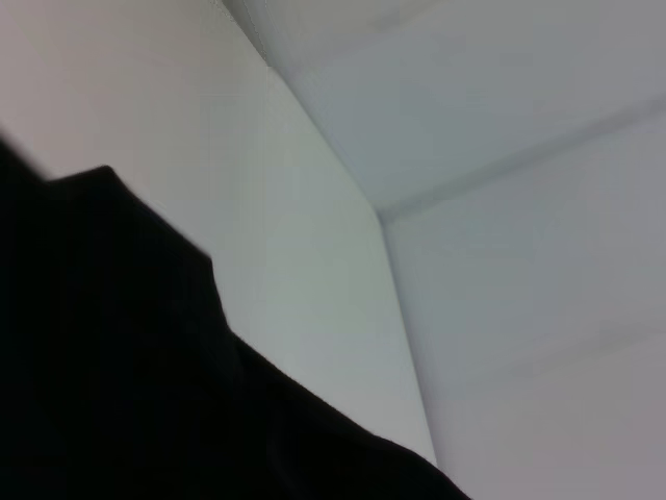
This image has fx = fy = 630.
1. I'd like the distance from the camera to the spot at pixel [218, 173].
about 58.9 cm
2. Please give distance of the spot at pixel [385, 33] from the spot at pixel [636, 450].
about 61.9 cm
3. Give me the range from the camera to the spot at pixel [423, 376].
about 93.1 cm
4. What distance separates the spot at pixel [419, 189] from the camera?
about 109.2 cm
5. Less than 57 cm from the camera: is that where the spot at pixel [548, 399] is? (yes/no)
no
6. Which has more distance from the camera: the spot at pixel [636, 450] or the spot at pixel [385, 33]?
the spot at pixel [385, 33]
7. Let me know the depth of the spot at pixel [218, 39].
about 73.9 cm
